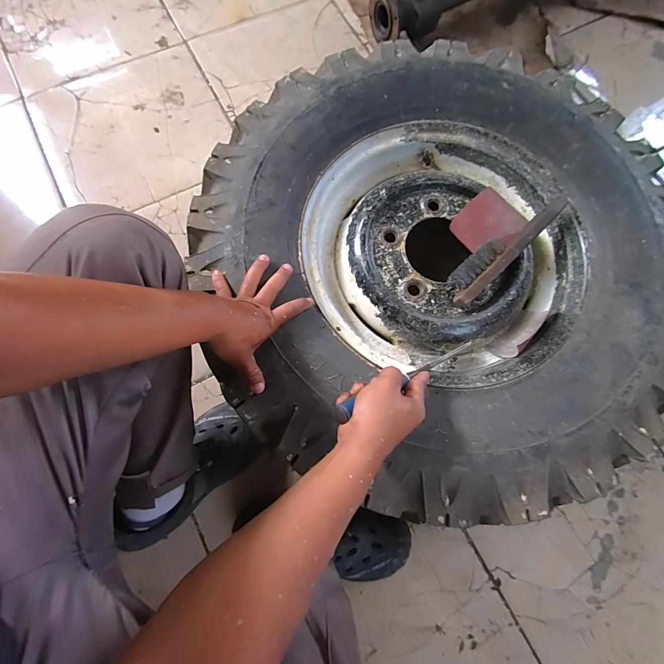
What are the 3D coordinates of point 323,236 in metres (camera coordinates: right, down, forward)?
(-0.014, -0.156, 0.538)

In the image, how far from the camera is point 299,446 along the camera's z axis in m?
0.415

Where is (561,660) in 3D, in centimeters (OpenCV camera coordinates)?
(37.3, 53.6, 53.7)

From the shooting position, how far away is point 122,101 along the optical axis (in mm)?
778

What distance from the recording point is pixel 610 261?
0.494 meters

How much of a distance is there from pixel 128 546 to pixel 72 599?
272mm

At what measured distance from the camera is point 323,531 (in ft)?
0.844

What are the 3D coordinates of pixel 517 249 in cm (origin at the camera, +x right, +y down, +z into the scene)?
(27.5, -12.3, 48.8)

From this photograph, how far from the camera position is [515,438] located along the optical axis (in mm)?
408

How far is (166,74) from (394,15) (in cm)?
55.3

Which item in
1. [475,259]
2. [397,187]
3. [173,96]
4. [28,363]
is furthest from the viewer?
[173,96]

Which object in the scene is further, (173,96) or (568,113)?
(173,96)

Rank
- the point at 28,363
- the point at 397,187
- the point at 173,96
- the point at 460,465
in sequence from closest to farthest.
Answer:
the point at 28,363 → the point at 460,465 → the point at 397,187 → the point at 173,96

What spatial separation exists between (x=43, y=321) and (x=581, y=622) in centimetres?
85.5

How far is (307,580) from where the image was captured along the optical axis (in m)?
0.240

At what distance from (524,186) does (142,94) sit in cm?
86.9

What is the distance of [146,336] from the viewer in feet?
0.895

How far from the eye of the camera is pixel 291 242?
48.9cm

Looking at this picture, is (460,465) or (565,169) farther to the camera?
(565,169)

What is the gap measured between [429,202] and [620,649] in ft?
2.659

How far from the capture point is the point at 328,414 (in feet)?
1.364

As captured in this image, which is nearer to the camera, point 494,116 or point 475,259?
point 475,259

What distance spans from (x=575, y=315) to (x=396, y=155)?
1.269 feet
